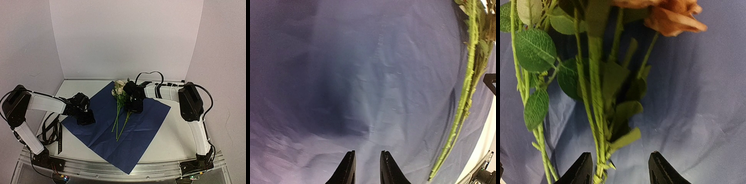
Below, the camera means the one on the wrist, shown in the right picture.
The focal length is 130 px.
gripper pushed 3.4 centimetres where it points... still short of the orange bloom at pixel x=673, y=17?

No.

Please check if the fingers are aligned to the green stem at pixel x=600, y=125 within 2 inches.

Yes.

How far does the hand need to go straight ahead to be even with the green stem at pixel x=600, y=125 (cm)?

About 1.5 centimetres, forward only.

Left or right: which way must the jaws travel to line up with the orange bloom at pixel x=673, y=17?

Going by the photo, right.

